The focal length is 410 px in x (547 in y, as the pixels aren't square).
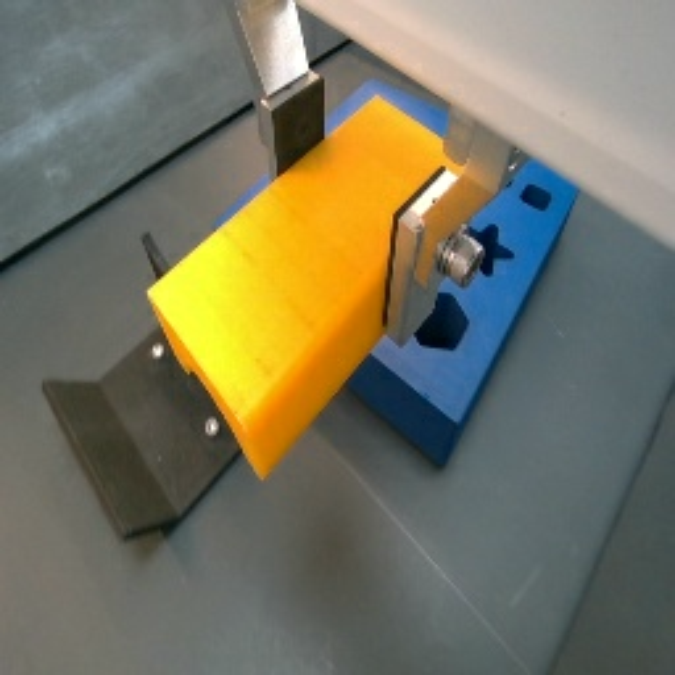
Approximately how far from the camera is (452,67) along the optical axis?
73mm

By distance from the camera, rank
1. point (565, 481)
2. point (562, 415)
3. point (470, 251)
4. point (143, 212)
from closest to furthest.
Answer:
point (470, 251) < point (565, 481) < point (562, 415) < point (143, 212)

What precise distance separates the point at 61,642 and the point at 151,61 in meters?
0.433

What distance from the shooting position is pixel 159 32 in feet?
1.537

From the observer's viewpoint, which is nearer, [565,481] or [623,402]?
[565,481]

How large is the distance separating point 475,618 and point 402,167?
0.208 meters

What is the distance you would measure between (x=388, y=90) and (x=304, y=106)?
1.091ft

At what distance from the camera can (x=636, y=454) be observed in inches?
11.37

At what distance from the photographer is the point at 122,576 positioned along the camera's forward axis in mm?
263

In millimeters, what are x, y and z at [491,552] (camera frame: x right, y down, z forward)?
(104, 103, 262)

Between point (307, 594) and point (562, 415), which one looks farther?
point (562, 415)

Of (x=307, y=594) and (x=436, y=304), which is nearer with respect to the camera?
(x=307, y=594)

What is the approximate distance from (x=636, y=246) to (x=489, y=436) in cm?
22.6

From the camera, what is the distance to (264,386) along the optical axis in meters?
0.110

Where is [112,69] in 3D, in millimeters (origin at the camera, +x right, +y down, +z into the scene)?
(-237, -219, 444)

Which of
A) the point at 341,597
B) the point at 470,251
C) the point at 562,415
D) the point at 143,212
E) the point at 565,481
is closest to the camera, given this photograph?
the point at 470,251

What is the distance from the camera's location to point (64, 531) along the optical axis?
27.8 cm

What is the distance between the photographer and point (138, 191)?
1.479 ft

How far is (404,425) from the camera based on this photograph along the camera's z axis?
0.293 metres

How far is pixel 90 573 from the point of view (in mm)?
264

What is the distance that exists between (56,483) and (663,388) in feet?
1.495

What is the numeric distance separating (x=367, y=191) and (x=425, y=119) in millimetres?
303

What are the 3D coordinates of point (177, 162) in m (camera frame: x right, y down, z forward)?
(-0.175, -0.152, 0.472)
